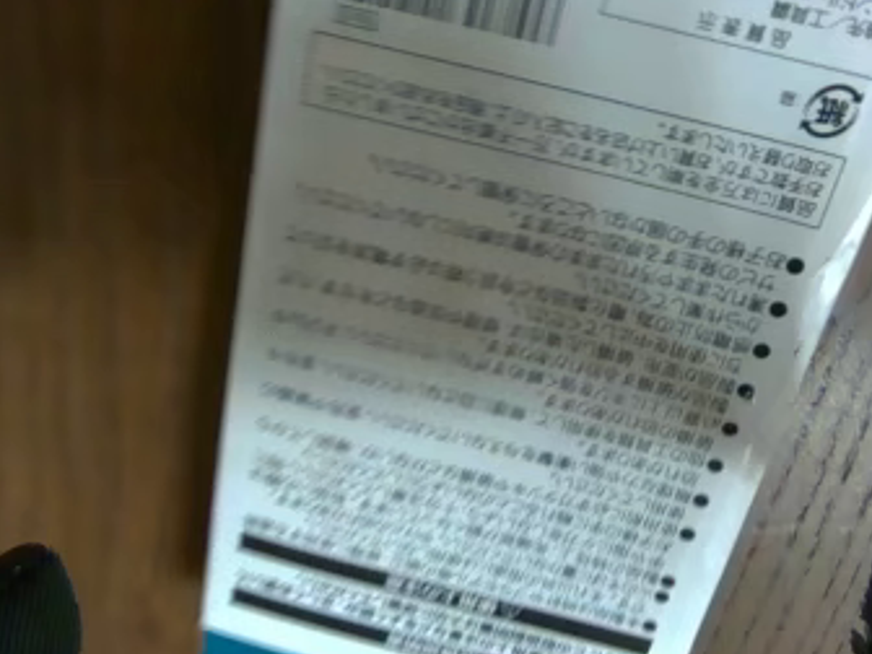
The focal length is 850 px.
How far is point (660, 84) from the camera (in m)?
0.100
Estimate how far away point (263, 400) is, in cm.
12.3
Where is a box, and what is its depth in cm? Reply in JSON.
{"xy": [613, 32], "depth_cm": 9.9}
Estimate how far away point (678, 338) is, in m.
0.111
